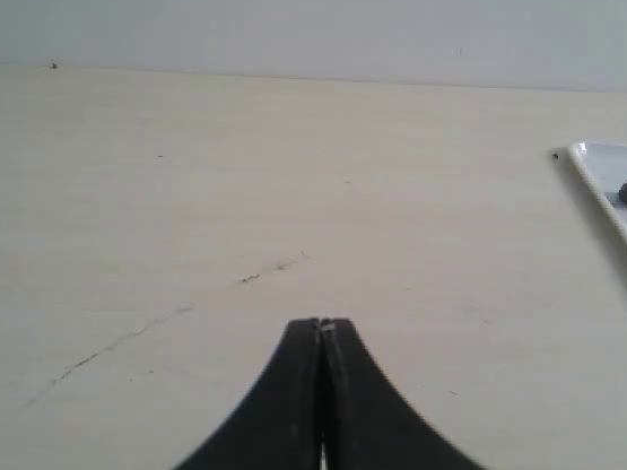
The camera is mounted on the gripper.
Input: distance camera the surface at column 97, row 271
Output: Close to 0.375 m.
Input: Work out how far the surface at column 51, row 263 is from the camera's viewpoint.
Output: Roughly 0.379 m.
Input: Would you say the surface at column 308, row 188 sits under 0.8 m away from the camera? (Y/N)
Output: Y.
